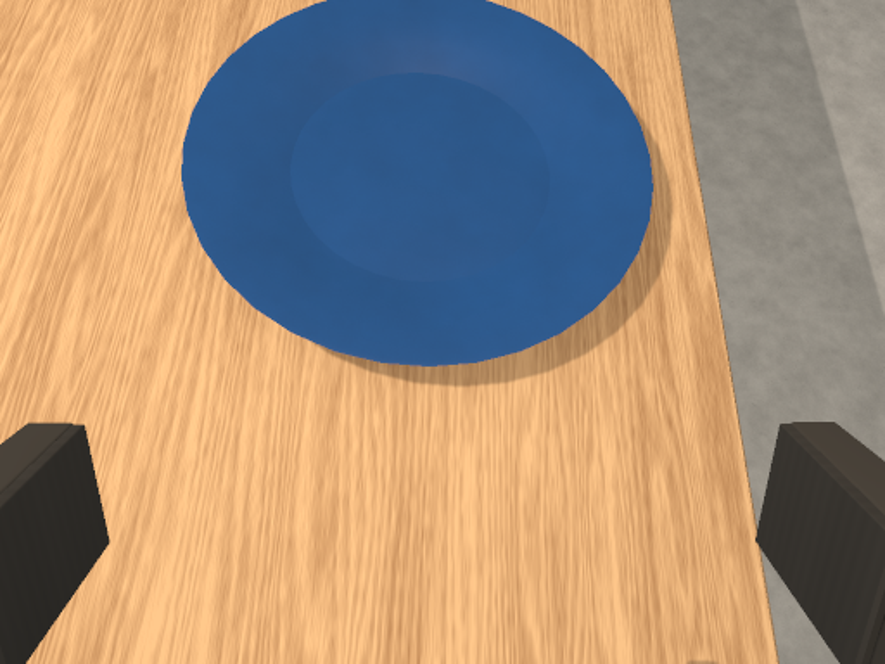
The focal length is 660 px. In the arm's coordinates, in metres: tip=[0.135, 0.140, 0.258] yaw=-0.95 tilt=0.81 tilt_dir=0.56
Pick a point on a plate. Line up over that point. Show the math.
Plate: pixel (417, 178)
Where the gripper would land if it went straight down: (404, 582)
Gap right in the image ≈ 0.003 m
Gap up in the image ≈ 0.213 m
Image right, in the arm's axes = (cos(yaw), sin(yaw)) = (cos(-0.95), sin(-0.95)) = (0.582, -0.813)
Image up, in the arm's axes = (-sin(yaw), cos(yaw)) = (0.813, 0.582)
Move = gap right × image right + gap up × image up = 0.003 × (0.582, -0.813) + 0.213 × (0.813, 0.582) = (0.175, 0.122) m
New position = tip + move = (0.135, 0.140) + (0.175, 0.122) = (0.310, 0.262) m
Distance to move = √(0.175² + 0.122²) = 0.213 m
Already lined up (within 0.02 m)? 0.213 ≥ 0.02, so no
